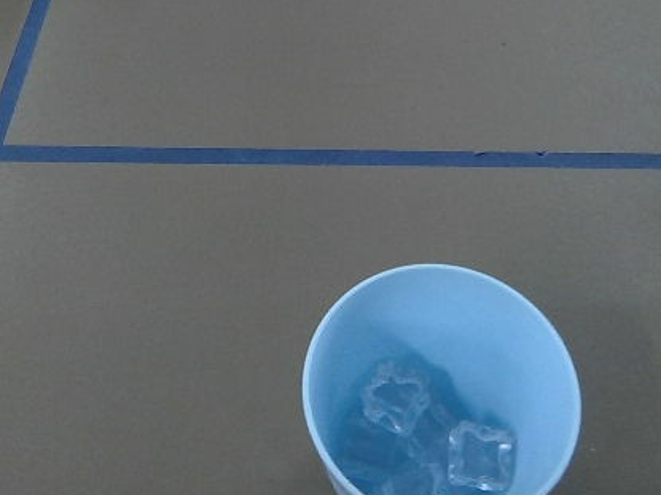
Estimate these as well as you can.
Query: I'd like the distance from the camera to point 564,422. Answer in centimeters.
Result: Maybe 21.0 centimeters.
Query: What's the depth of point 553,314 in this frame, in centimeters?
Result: 31.2 centimeters or so.
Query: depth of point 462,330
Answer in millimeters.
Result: 243 millimeters, roughly.
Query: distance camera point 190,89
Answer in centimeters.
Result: Maybe 37.9 centimeters.
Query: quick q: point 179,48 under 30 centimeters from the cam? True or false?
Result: false
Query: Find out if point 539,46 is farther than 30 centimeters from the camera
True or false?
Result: true
